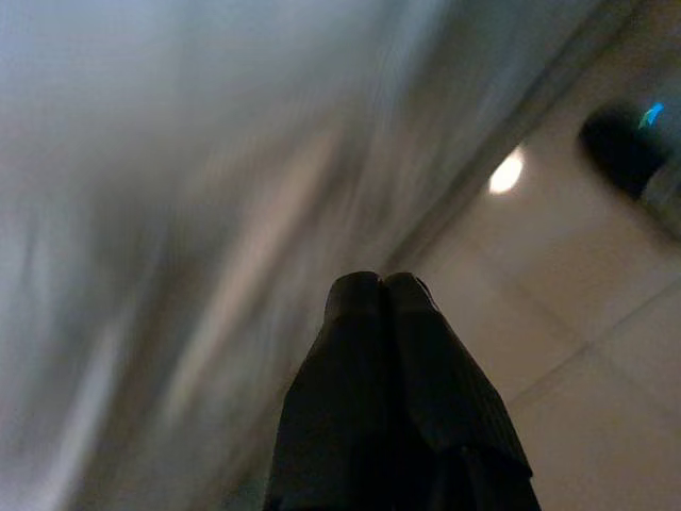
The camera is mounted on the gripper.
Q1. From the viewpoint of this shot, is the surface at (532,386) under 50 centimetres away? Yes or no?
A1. No.

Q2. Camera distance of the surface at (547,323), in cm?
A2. 65.6 centimetres.

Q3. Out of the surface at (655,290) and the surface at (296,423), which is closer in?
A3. The surface at (296,423).

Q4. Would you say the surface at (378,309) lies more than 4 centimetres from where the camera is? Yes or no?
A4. Yes.

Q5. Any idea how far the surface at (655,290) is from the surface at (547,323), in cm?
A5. 14.7 centimetres.

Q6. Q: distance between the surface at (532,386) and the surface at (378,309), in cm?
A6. 70.8 centimetres.

